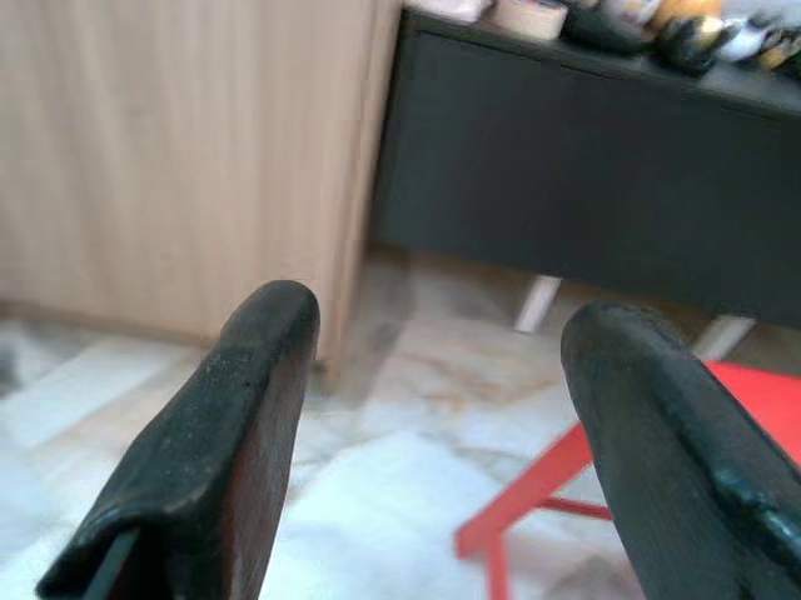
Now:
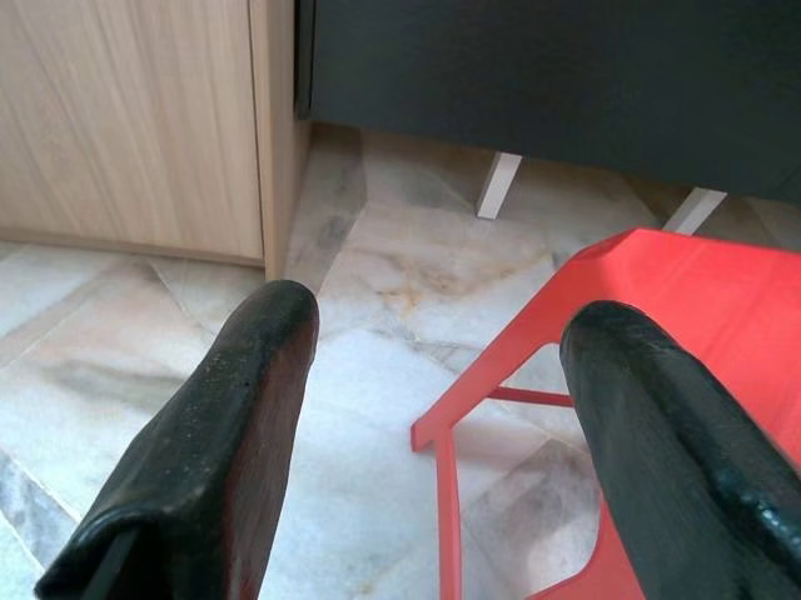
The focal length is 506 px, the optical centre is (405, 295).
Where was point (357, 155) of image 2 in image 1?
[405, 271]
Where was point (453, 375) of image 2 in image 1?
[497, 483]
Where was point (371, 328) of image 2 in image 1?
[418, 430]
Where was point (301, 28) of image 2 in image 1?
[379, 167]
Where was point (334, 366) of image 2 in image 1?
[383, 466]
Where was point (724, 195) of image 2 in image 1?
[752, 322]
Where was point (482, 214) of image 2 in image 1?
[520, 328]
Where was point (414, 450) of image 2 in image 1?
[460, 557]
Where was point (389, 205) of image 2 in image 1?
[435, 316]
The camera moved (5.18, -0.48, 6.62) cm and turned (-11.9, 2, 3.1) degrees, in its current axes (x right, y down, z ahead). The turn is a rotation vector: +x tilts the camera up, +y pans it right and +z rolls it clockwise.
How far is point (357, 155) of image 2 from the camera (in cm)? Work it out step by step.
Match in image 1: (405, 271)
Lens distortion: small
Corrected for the turn = (405, 271) rotated by (11.9, -2, -3.1) degrees = (383, 164)
Disparity in x = 383 - 357 = 26 px
Pixels from centre = 383 - 405 = -22 px
Depth = (focal length * move right - pixels from centre * move ahead) / disparity = (506 * 5.18 - (-22) * 6.62) / 26 = (2621.08 - (-145.64)) / 26 = 2766.72 / 26 = 106.4 cm
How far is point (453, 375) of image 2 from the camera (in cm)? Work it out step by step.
Match in image 1: (497, 483)
Lens distortion: small
Corrected for the turn = (497, 483) rotated by (11.9, -2, -3.1) degrees = (481, 365)
Disparity in x = 481 - 453 = 28 px
Pixels from centre = 481 - 405 = 76 px
Depth = (focal length * move right - pixels from centre * move ahead) / disparity = (506 * 5.18 - 76 * 6.62) / 28 = (2621.08 - 503.12) / 28 = 2117.96 / 28 = 75.6 cm
